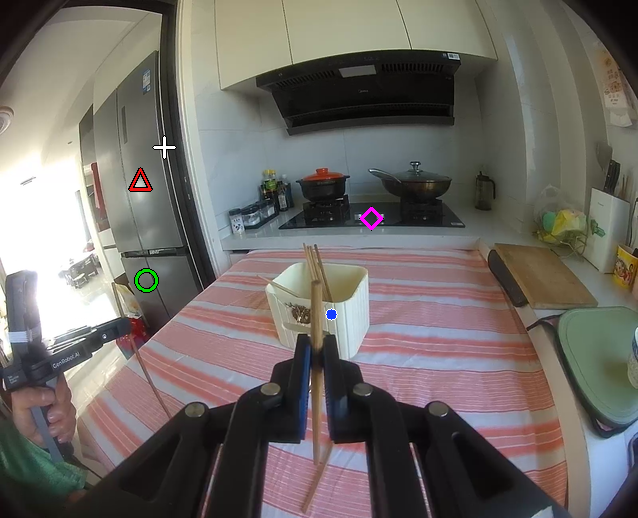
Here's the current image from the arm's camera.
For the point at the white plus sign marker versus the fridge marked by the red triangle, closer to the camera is the point at the white plus sign marker.
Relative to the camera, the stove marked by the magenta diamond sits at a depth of 37.9 in.
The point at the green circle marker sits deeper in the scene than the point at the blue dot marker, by 37.0 in.
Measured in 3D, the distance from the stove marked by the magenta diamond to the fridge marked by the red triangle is 45.1 in.
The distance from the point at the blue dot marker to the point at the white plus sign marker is 40.1 in.
